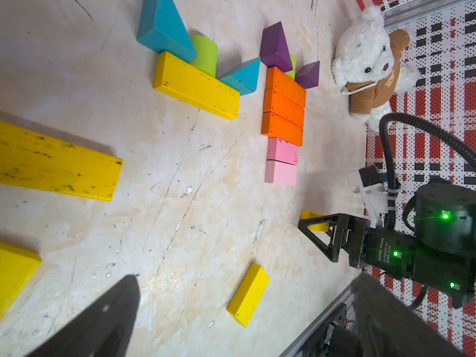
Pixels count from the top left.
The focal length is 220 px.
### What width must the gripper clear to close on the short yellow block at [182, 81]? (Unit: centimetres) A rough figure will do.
Around 3 cm, I'd say.

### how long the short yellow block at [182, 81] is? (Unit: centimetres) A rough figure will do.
About 9 cm, I think.

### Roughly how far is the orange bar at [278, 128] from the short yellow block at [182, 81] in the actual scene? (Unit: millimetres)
Straight line: 152 mm.

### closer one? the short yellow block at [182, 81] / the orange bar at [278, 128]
That would be the short yellow block.

